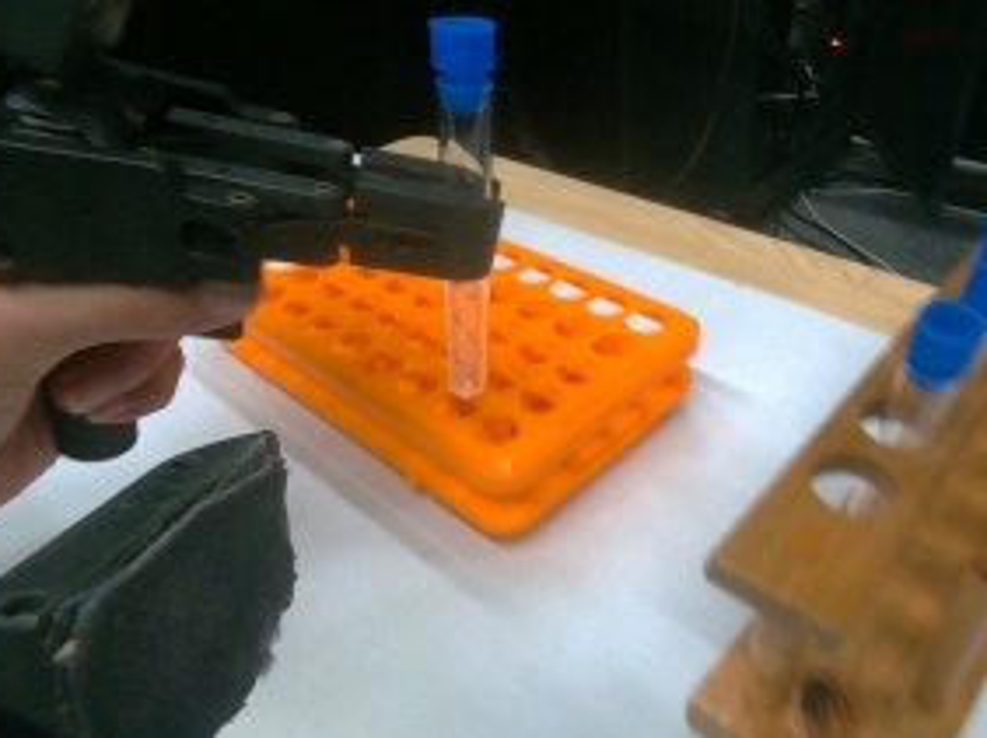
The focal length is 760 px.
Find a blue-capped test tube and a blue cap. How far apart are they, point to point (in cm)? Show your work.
Blue-capped test tube: at (463, 36), depth ≈ 17.9 cm
Blue cap: at (950, 323), depth ≈ 18.7 cm
Offset in the image plane ≈ 13.7 cm
Depth offset = 18.7 - 17.9 = 0.8 cm
Distance = sqrt(offset in the image plane^2 + depth offset^2) = sqrt(13.7^2 + 0.8^2) = 13.7 cm
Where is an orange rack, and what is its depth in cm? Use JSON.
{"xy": [502, 449], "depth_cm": 26.9}
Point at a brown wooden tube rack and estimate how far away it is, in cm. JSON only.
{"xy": [887, 687], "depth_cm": 23.0}
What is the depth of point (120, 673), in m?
0.061
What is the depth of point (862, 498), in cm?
20.4
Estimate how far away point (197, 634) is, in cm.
7.2
